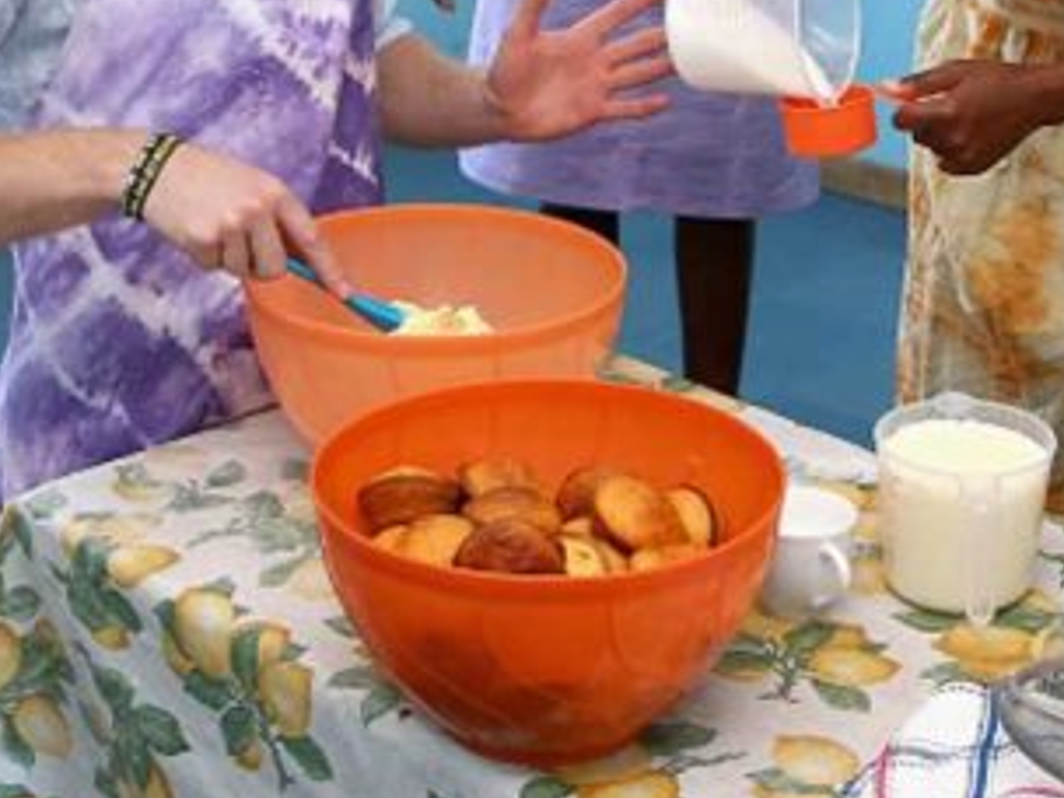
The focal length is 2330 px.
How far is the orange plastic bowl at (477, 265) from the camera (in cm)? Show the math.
Edges: (256, 354), (623, 258)
True size ≈ 27.0 cm
Size in pixels = √((623 - 256)² + (354 - 258)²) = 379 px
Distance = focal length × true size / size in pixels = 2330 × 27.0 / 379 = 166.0 cm
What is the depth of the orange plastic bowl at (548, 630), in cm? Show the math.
Edges: (310, 506), (783, 506)
True size ≈ 24.4 cm
Size in pixels = 783 - 310 = 473 px
Distance = focal length × true size / size in pixels = 2330 × 24.4 / 473 = 120.2 cm
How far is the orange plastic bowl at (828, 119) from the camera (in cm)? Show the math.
Edges: (784, 135), (877, 115)
True size ≈ 6.9 cm
Size in pixels = √((877 - 784)² + (135 - 115)²) = 95 px
Distance = focal length × true size / size in pixels = 2330 × 6.9 / 95 = 169.2 cm
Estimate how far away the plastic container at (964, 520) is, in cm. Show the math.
Edges: (964, 395), (964, 618)
True size ≈ 13.5 cm
Size in pixels = 618 - 395 = 223 px
Distance = focal length × true size / size in pixels = 2330 × 13.5 / 223 = 141.1 cm
